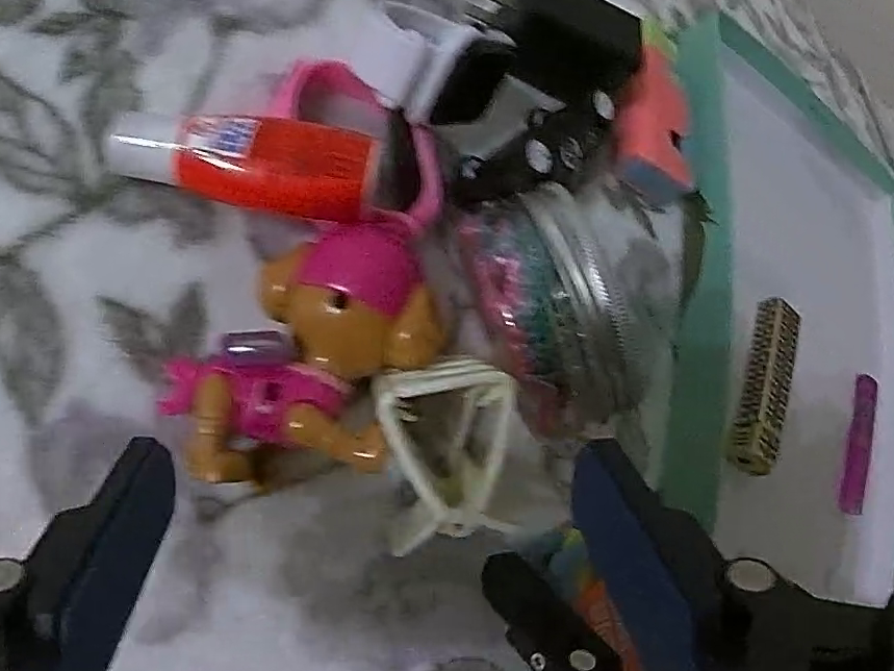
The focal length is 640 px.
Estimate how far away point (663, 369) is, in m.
0.24
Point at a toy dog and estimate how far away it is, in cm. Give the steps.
Position in the image: (351, 294)
Opposite edges: (193, 430), (436, 308)
Size in pixels = √((436 − 193)² + (430 − 308)²) = 272 px
Physical size ≈ 6.8 cm
Distance = focal length × physical size / size in pixels = 640 × 6.8 / 272 = 16.0 cm
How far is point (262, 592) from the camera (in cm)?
16.0
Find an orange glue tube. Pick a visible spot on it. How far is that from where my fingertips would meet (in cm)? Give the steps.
Where the fingertips would meet: pixel (367, 446), depth ≈ 13.1 cm
Orange glue tube: pixel (294, 168), depth ≈ 16.2 cm
Forward = object depth − fingertip depth = 16.2 − 13.1 = 3.1 cm
Right of the fingertips ≈ -1.9 cm
Down from the fingertips ≈ -6.3 cm
Total distance = √(forward² + right² + down²) = √(3.1² + (-1.9)² + (-6.3)²) = 7.3 cm
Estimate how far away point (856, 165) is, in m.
0.34
